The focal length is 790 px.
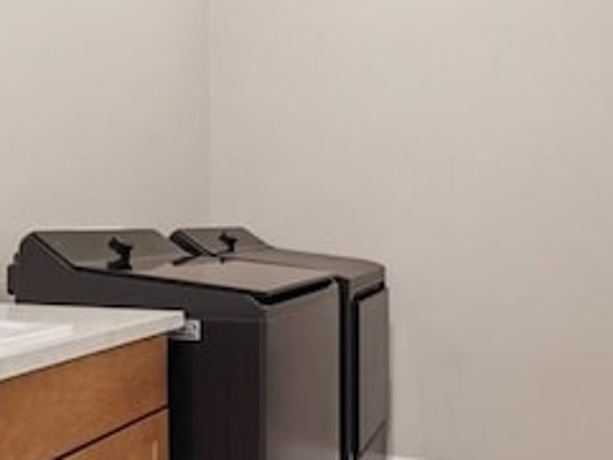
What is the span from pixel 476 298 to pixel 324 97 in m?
1.00

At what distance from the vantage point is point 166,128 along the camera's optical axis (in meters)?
3.00

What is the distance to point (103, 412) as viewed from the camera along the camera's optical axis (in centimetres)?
136

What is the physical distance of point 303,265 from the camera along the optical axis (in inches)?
101

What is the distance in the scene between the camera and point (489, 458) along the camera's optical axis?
3.06 m

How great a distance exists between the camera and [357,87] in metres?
3.19

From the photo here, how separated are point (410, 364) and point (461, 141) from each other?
890 mm

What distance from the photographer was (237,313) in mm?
1655

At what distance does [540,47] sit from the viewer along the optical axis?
3.00m

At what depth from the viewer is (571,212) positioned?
296 cm

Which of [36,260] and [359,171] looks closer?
[36,260]

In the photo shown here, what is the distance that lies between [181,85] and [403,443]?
167 centimetres

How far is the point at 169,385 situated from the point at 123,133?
4.22 ft

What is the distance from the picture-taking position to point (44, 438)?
1.19m

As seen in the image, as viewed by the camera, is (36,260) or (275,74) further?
(275,74)

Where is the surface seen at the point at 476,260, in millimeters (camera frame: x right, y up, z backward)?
(639, -119, -3062)

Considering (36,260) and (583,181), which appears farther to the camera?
(583,181)

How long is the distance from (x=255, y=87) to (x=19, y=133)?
135cm

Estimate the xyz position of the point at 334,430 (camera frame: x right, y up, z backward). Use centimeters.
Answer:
(8, -58, -228)

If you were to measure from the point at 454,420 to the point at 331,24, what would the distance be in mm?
1639

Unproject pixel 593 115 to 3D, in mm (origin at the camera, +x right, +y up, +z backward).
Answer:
(1023, 408, -2937)
